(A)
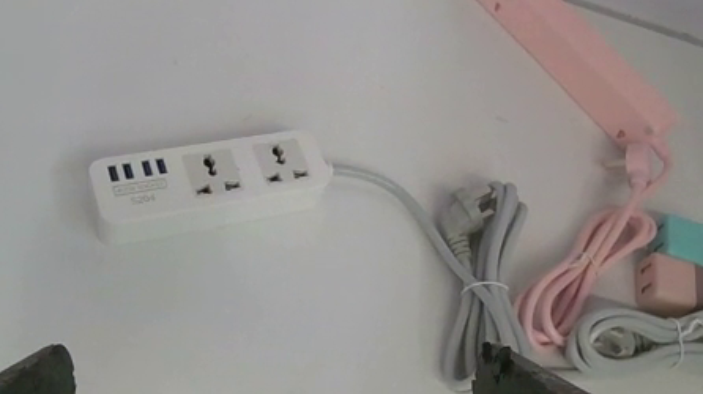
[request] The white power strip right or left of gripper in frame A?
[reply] Left
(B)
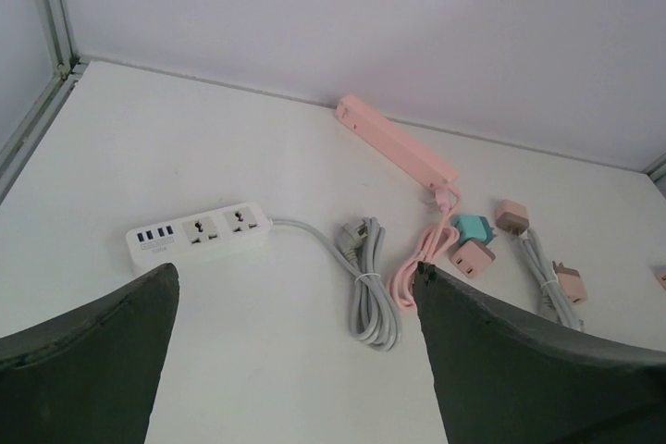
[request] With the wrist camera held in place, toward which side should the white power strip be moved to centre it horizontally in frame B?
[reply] Right
